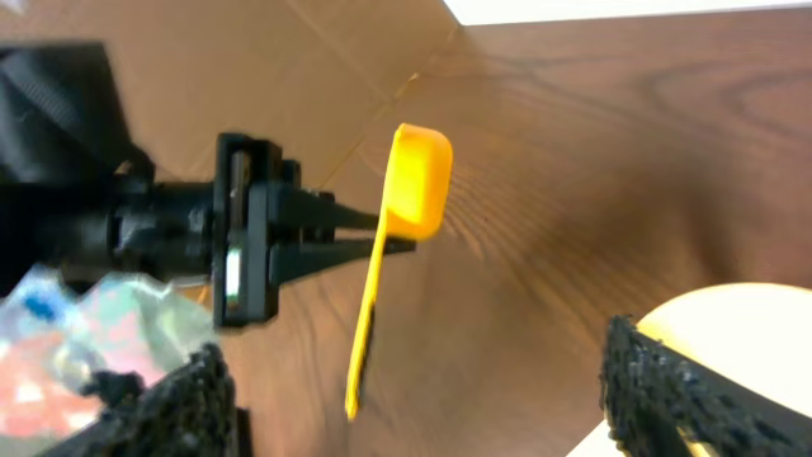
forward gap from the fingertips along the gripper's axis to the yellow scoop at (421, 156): 12.5 centimetres.
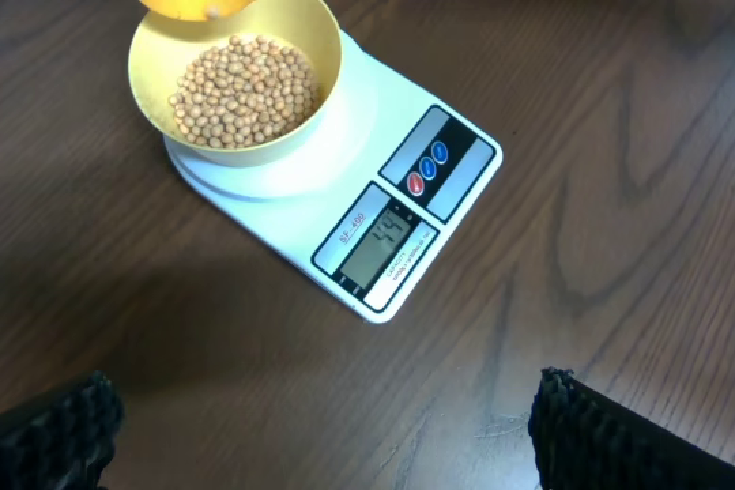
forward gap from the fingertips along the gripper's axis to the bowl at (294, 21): 23.7 centimetres.
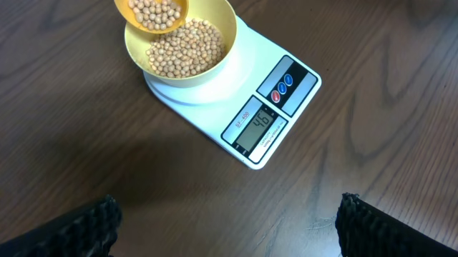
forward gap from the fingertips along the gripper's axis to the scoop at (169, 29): 18.8 centimetres.
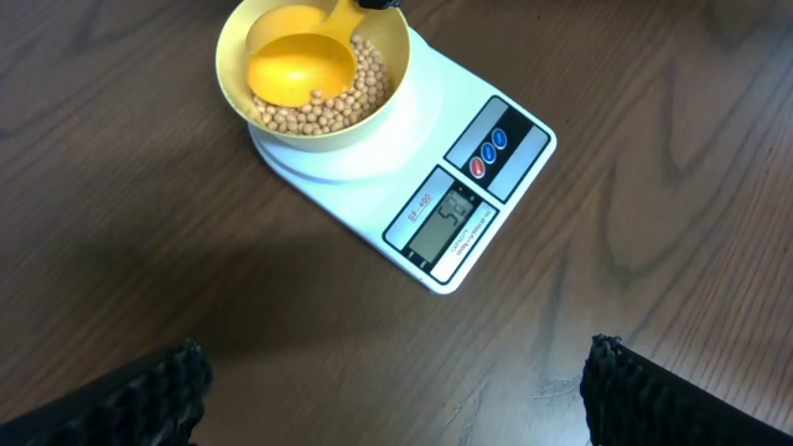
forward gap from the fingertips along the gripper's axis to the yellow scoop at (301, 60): 20.0 centimetres.
